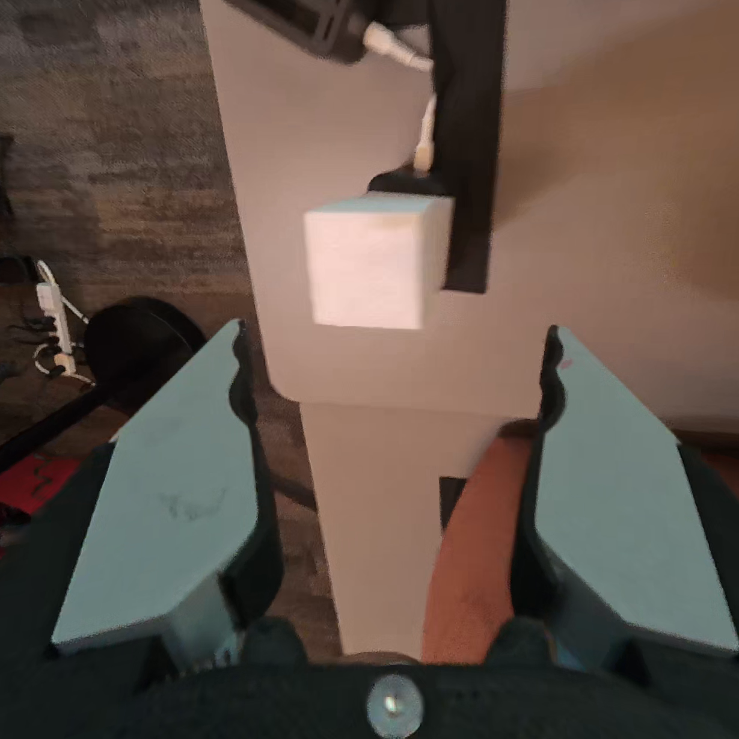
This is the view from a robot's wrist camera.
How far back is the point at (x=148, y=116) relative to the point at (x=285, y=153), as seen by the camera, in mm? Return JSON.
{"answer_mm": 836}
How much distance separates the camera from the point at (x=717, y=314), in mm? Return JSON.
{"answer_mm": 311}
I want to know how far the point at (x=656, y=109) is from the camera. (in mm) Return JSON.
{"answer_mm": 273}
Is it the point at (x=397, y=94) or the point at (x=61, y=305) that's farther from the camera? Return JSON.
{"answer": "point at (x=61, y=305)"}
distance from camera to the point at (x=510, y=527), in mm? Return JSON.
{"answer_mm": 325}
